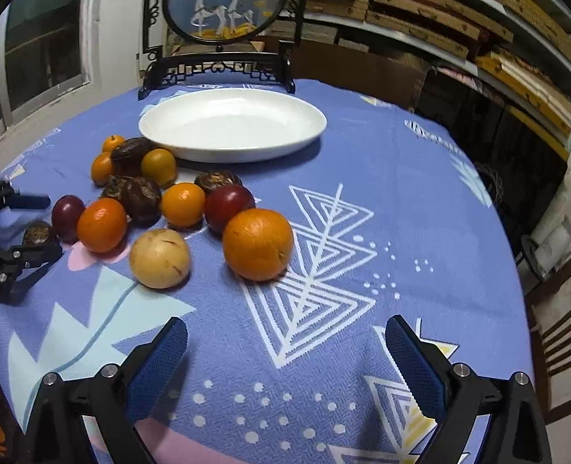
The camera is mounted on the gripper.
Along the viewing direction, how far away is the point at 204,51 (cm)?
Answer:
Approx. 117.0 cm.
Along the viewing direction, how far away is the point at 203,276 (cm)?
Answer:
Approx. 16.0 cm.
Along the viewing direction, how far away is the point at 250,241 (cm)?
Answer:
Approx. 13.9 cm.
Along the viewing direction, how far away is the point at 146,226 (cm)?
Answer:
Approx. 18.6 cm.
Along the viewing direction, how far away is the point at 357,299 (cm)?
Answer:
Approx. 16.0 cm.
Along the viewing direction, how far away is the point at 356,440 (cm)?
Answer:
Approx. 9.1 cm.
